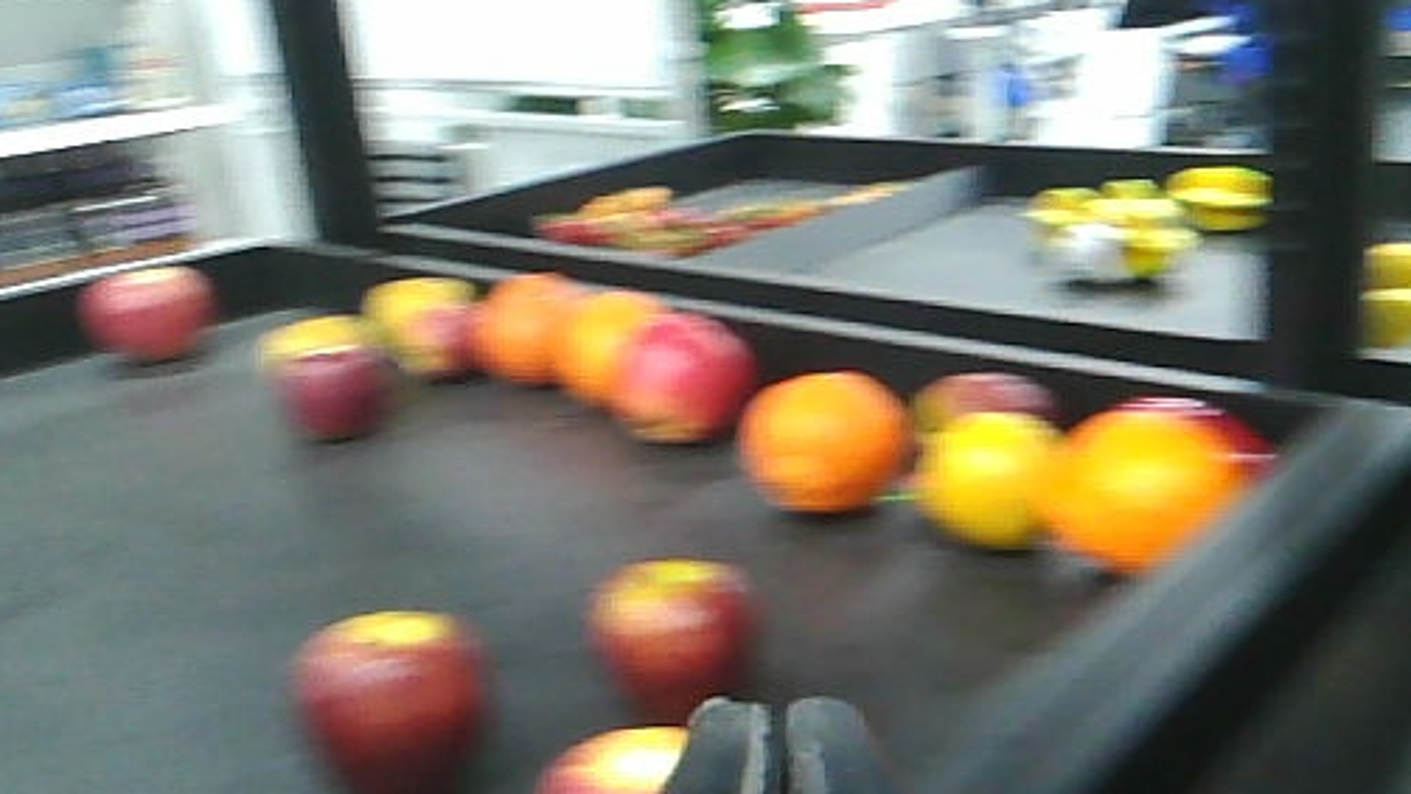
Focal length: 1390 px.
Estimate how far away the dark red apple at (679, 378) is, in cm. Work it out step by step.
Actual size: about 9.7 cm
Opposite edges: (621, 367), (751, 392)
Apparent size = sqrt((751 - 621)^2 + (392 - 367)^2) = 132 px
Distance = focal length * actual size / apparent size = 1390 * 9.7 / 132 = 102.1 cm
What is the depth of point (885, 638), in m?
0.737
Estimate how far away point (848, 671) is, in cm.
70.4
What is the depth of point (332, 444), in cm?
108.0
